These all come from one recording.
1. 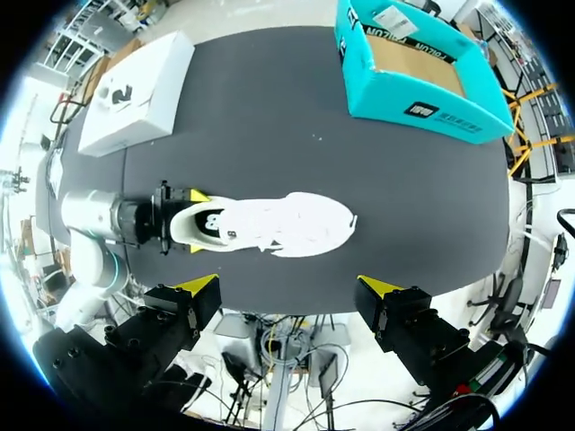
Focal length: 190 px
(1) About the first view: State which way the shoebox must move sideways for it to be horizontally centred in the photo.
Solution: left
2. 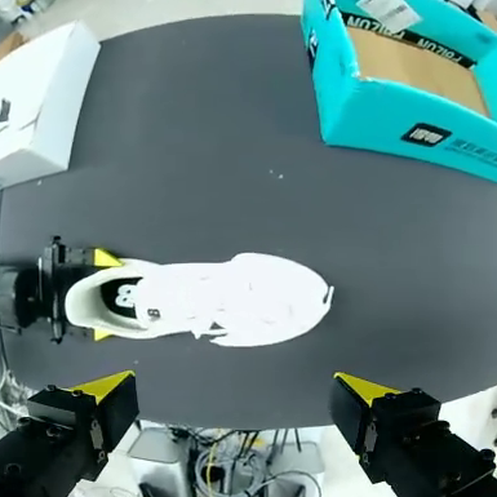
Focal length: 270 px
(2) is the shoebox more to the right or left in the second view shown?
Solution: right
